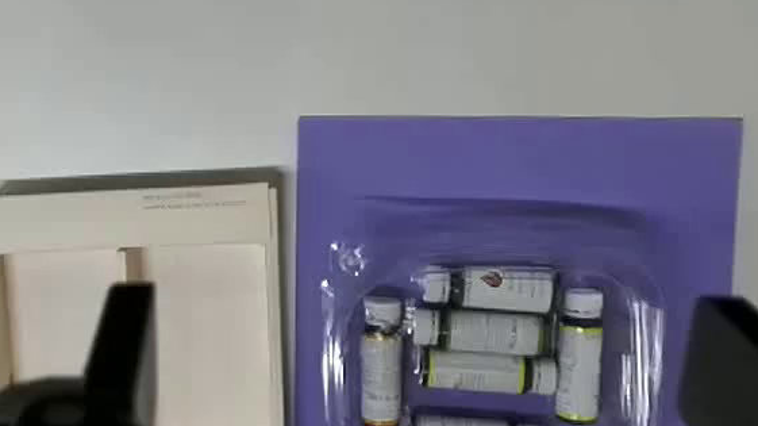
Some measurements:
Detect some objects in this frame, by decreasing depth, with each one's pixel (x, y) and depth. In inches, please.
small glass vial: [466, 371]; 23.0 in
small glass vial: [577, 394]; 22.7 in
small glass vial: [503, 333]; 22.6 in
small glass vial: [531, 290]; 22.5 in

